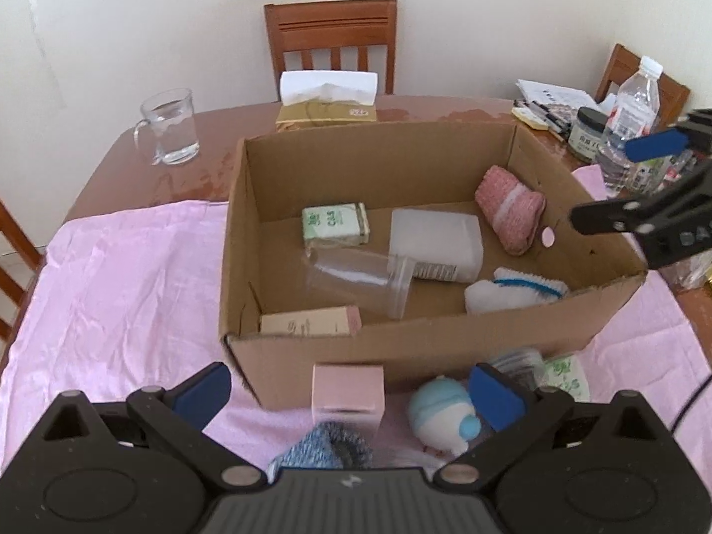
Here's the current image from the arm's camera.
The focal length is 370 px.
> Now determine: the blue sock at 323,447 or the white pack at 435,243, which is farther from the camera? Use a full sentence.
Between the blue sock at 323,447 and the white pack at 435,243, the one lying at greater depth is the white pack.
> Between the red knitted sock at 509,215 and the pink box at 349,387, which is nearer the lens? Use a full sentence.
Looking at the pink box at 349,387 and the red knitted sock at 509,215, the camera sits closer to the pink box.
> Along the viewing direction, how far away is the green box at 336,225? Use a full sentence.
From the viewpoint of this photo, the green box at 336,225 is 35.6 centimeters away.
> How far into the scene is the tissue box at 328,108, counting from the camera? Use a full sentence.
Relative to the camera, the tissue box at 328,108 sits at a depth of 45.4 centimeters.
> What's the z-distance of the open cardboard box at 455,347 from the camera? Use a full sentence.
The open cardboard box at 455,347 has a depth from the camera of 21.0 centimeters.
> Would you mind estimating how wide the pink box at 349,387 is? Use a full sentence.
A grasp on the pink box at 349,387 requires a jaw opening of about 3.8 centimeters.
